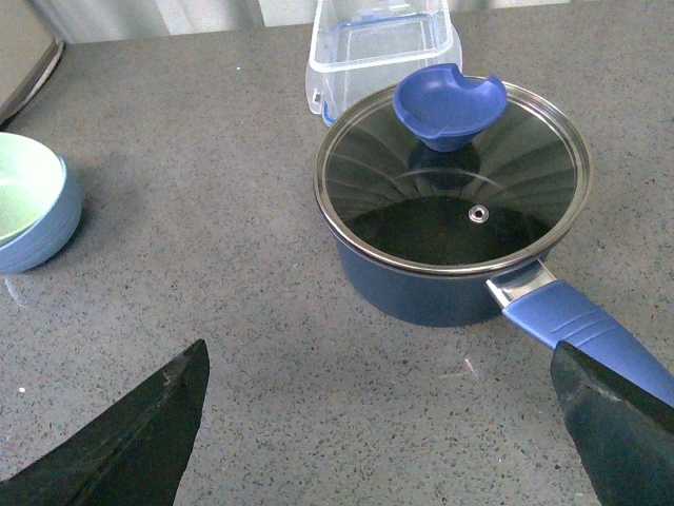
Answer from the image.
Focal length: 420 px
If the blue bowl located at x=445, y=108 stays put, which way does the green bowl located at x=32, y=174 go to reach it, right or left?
right
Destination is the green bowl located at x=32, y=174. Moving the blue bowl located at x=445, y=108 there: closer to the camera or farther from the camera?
farther
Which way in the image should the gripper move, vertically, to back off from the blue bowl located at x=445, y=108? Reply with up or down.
down
